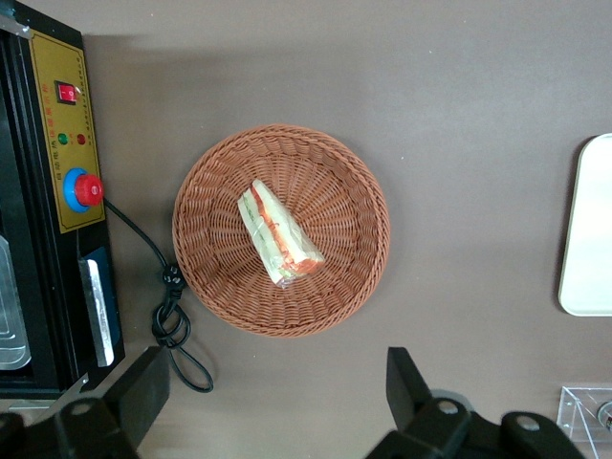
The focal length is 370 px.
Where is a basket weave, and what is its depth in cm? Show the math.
Position in the image: (323, 184)
Opposite edges: (173, 230), (389, 230)
Size in pixels = 389 - 173 = 216 px
True size: about 29.1 cm
Depth = focal length * true size / size in pixels = 370 * 29.1 / 216 = 49.8 cm
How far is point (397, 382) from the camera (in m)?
0.130
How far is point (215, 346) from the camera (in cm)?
59.8
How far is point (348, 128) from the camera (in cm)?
51.3
